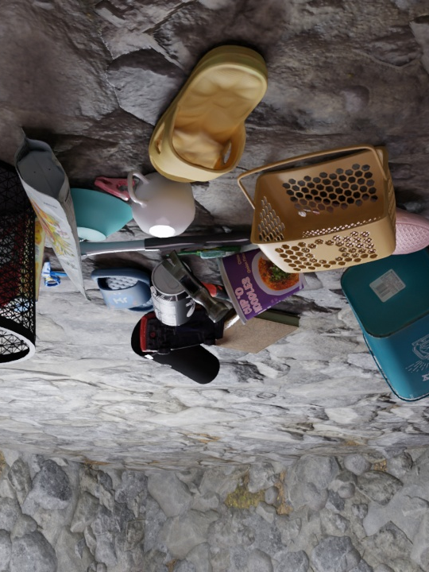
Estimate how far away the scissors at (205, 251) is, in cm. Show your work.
Opposite edges: (178, 254), (241, 250)
Physical size across the view ≈ 10.6 cm
Size in pixels = √((241 - 178)² + (254 - 250)²) = 63 px
Focal length ≈ 730 px
Distance from the camera = focal length × physical size / size in pixels = 730 × 10.6 / 63 = 122.8 cm
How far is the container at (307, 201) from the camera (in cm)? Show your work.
Opposite edges: (251, 227), (395, 197)
Physical size across the view ≈ 19.3 cm
Size in pixels = √((395 - 251)² + (227 - 197)²) = 147 px
Distance from the camera = focal length × physical size / size in pixels = 730 × 19.3 / 147 = 95.8 cm
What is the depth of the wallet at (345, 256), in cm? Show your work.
Opposite edges: (317, 260), (368, 252)
Physical size across the view ≈ 8.5 cm
Size in pixels = √((368 - 317)² + (260 - 252)²) = 52 px
Distance from the camera = focal length × physical size / size in pixels = 730 × 8.5 / 52 = 119.3 cm
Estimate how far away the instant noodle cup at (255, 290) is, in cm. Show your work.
Opposite edges: (233, 307), (298, 273)
Physical size across the view ≈ 12.0 cm
Size in pixels = √((298 - 233)² + (307 - 273)²) = 73 px
Distance from the camera = focal length × physical size / size in pixels = 730 × 12.0 / 73 = 120.0 cm
